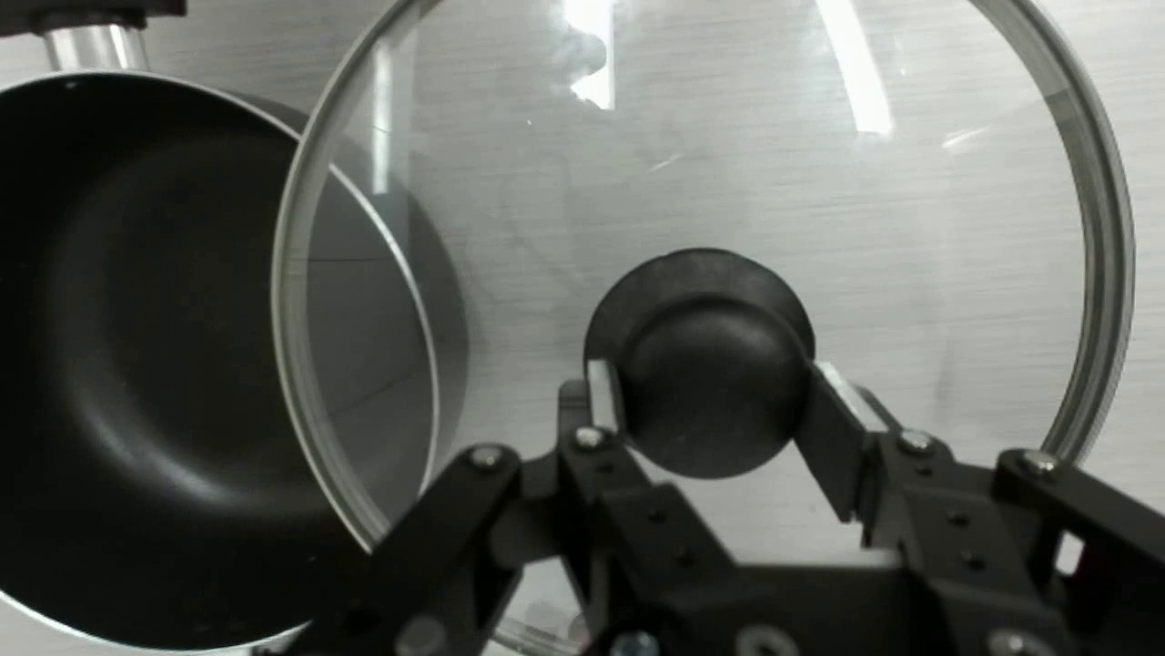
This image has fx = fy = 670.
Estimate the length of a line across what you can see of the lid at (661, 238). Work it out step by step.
Physical span ≈ 24.6 cm
Edge pixels: (273, 288), (1123, 180)
Span in the image = √((1123 - 273)² + (288 - 180)²) = 857 px
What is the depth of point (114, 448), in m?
0.374
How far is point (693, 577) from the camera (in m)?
0.085
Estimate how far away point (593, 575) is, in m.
0.111
